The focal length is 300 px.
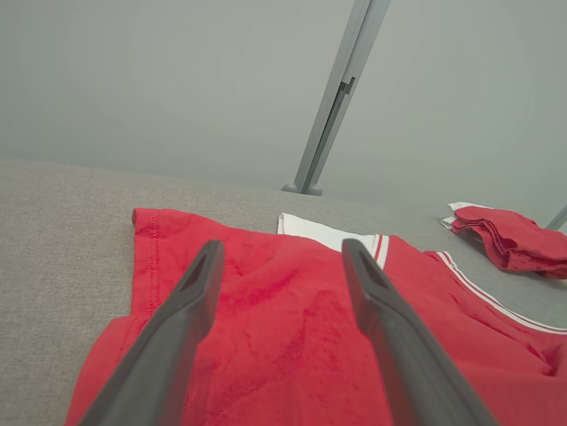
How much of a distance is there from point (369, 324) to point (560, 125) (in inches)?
45.19

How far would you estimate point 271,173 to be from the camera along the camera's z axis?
736 millimetres

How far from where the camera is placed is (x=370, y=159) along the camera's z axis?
2.579 ft

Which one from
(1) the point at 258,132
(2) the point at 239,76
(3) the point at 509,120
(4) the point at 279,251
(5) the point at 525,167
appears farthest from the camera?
(5) the point at 525,167

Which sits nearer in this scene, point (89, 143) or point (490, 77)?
point (89, 143)

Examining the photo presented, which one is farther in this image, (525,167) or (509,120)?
(525,167)

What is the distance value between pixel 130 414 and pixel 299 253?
195 mm

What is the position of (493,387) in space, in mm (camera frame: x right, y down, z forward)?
(143, 118, 188)

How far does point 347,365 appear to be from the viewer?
0.566 feet

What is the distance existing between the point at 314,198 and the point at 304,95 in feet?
1.006

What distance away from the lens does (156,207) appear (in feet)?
1.027

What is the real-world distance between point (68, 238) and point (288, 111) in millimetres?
517

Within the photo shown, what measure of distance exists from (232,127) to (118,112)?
0.719ft

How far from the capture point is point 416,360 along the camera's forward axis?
0.200 ft

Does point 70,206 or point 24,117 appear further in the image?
point 24,117

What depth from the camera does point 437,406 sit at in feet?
0.172

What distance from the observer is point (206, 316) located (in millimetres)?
81

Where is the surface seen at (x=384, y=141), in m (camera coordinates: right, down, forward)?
(0.260, -0.182, 0.764)

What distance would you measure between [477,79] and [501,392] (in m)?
0.765

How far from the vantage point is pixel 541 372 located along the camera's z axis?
217mm

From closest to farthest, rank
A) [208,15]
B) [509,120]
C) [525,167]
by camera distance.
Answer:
1. [208,15]
2. [509,120]
3. [525,167]

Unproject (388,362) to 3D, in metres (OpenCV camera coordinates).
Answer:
(0.024, 0.035, 0.067)

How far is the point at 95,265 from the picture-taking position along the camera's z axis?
223 millimetres
